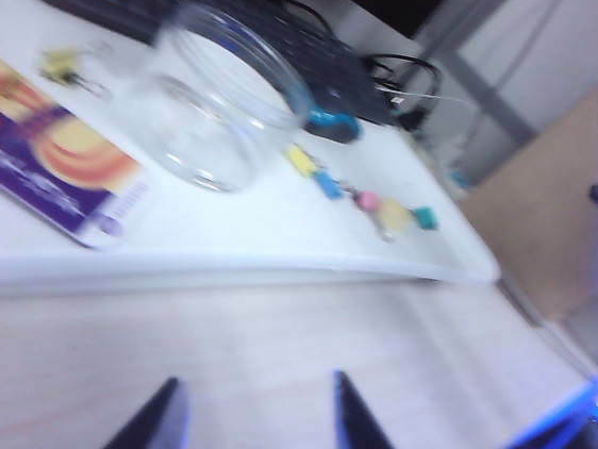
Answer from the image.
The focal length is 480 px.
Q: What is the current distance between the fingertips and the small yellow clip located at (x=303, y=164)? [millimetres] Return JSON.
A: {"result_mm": 304}
